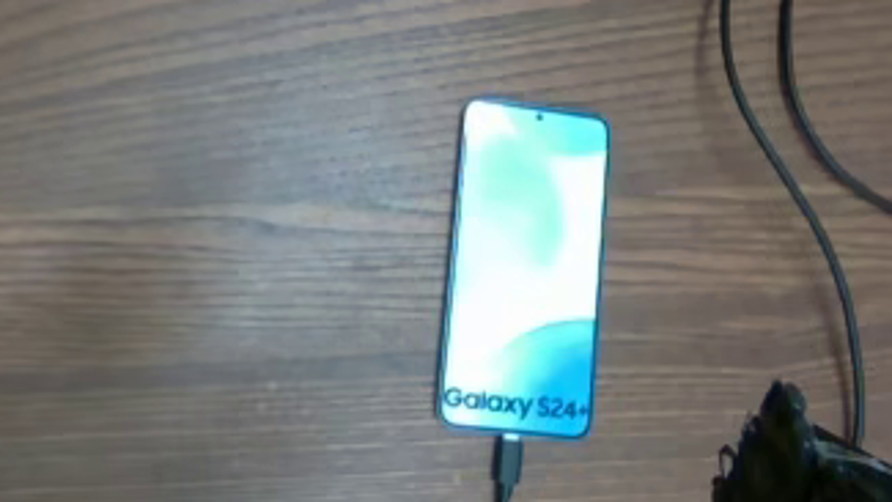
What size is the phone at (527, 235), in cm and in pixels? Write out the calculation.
Physical span ≈ 15.6 cm
Edge pixels: (512, 430), (538, 108)
Span in the image = √((538 − 512)² + (430 − 108)²) = 323 px
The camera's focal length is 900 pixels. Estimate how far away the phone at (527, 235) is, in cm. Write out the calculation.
Depth = focal length × physical span ÷ span in the image = 900 × 15.6 ÷ 323 = 43.5 cm
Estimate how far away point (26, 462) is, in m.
0.397
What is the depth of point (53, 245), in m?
0.412
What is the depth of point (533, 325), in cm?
43.0
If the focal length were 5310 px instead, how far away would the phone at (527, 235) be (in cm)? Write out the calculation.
Depth = focal length × physical span ÷ span in the image = 5310 × 15.6 ÷ 323 = 256.5 cm
